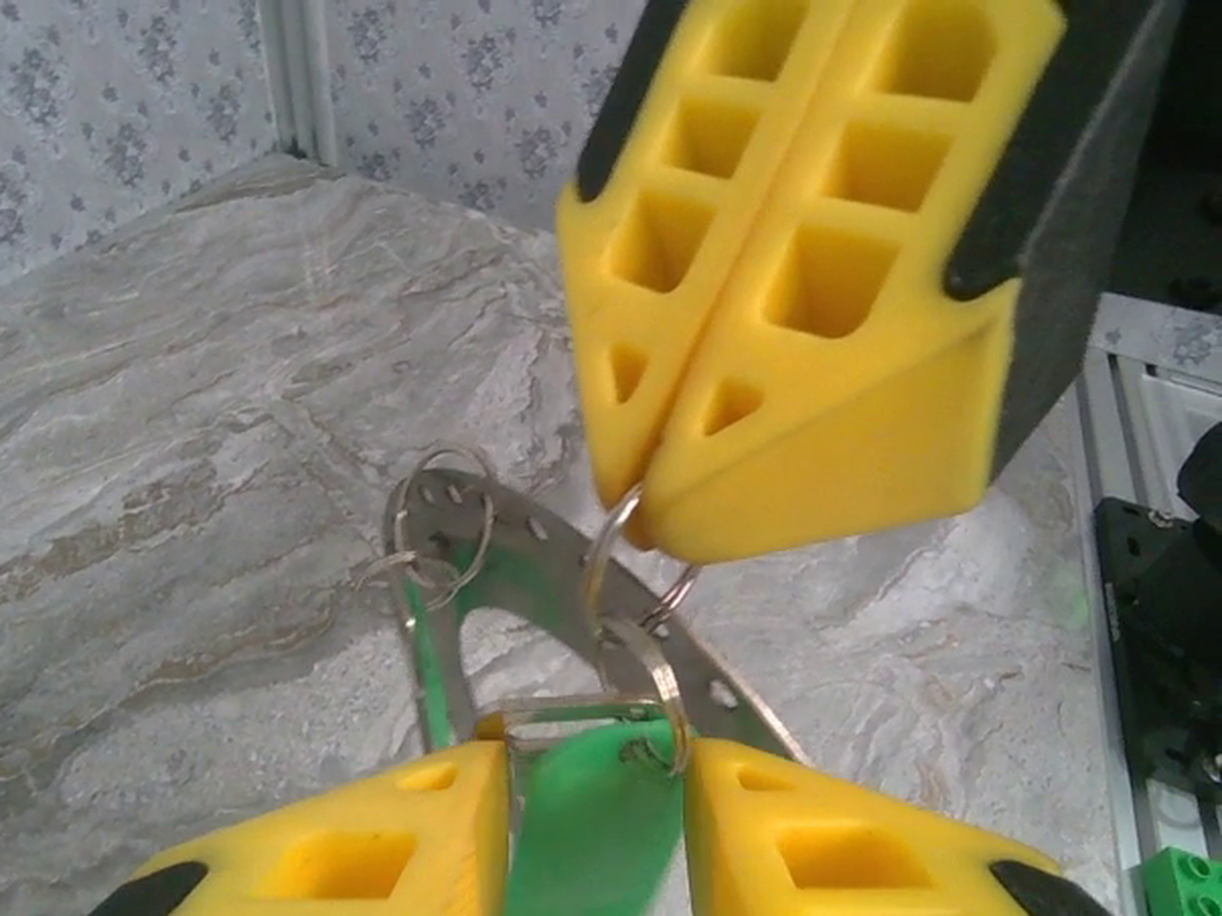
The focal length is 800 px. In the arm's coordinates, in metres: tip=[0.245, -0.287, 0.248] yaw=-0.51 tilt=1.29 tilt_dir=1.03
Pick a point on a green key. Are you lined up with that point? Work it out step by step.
Green key: pixel (584, 860)
Where the gripper would land if it went straight down: (587, 820)
Offset right in the image ≈ 0.000 m
Offset up in the image ≈ -0.001 m
Image right, in the arm's axes = (cos(yaw), sin(yaw)) = (cos(-0.51), sin(-0.51)) = (0.873, -0.488)
Image up, in the arm's axes = (-sin(yaw), cos(yaw)) = (0.488, 0.873)
Move = offset right × image right + offset up × image up = 0.000 × (0.873, -0.488) + (-0.001) × (0.488, 0.873) = (0.000, -0.001) m
Goal = tip + move = (0.245, -0.287) + (0.000, -0.001) = (0.245, -0.288) m
Distance to move = √(0.000² + (-0.001)²) = 0.001 m
Lined up (within 0.02 m)? 0.001 < 0.02, so yes
